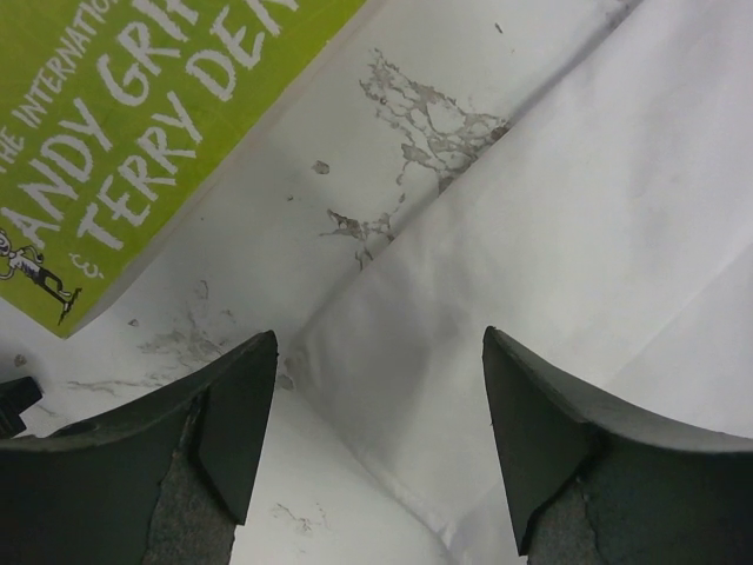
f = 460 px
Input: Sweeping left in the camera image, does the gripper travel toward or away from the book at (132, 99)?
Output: toward
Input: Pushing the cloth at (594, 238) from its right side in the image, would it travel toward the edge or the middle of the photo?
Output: the middle
